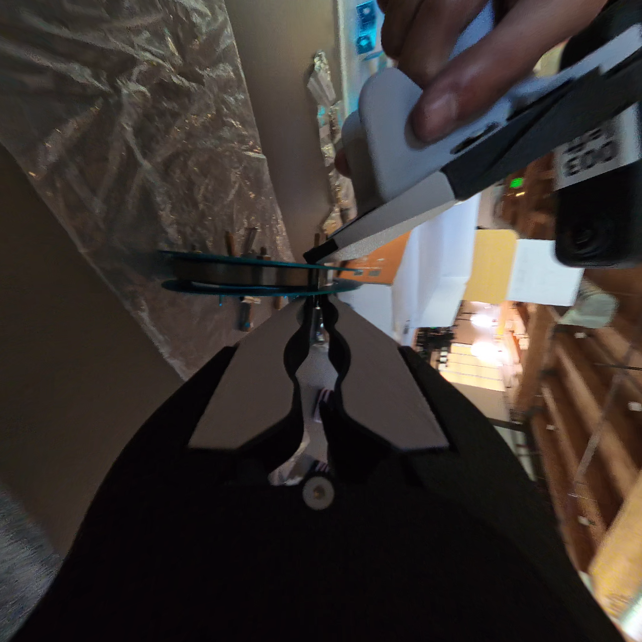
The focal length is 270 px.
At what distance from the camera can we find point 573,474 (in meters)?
4.897

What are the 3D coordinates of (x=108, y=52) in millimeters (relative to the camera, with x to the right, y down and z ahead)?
(-106, -134, 135)

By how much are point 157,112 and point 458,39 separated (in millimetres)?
160

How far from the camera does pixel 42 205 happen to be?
4.71 inches

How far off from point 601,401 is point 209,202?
621.7 cm

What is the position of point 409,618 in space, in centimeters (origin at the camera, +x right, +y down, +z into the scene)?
(1.2, 4.2, 3.8)

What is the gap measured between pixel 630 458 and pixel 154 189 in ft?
18.157

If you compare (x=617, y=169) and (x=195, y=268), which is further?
(x=617, y=169)

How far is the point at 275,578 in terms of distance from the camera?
41 mm

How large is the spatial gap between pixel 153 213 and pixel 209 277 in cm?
9.3

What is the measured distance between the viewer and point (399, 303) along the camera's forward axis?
1.926 feet

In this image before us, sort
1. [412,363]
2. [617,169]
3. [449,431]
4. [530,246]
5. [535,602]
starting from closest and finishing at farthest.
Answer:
1. [535,602]
2. [449,431]
3. [412,363]
4. [617,169]
5. [530,246]

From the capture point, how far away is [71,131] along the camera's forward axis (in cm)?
12.6

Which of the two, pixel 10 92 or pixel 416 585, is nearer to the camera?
pixel 416 585

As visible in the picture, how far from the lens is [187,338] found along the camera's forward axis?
0.193 metres

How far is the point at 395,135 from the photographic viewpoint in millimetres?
109

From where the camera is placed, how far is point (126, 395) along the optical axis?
0.160 m

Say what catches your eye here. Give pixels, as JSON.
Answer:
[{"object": "small pin", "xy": [317, 312]}]
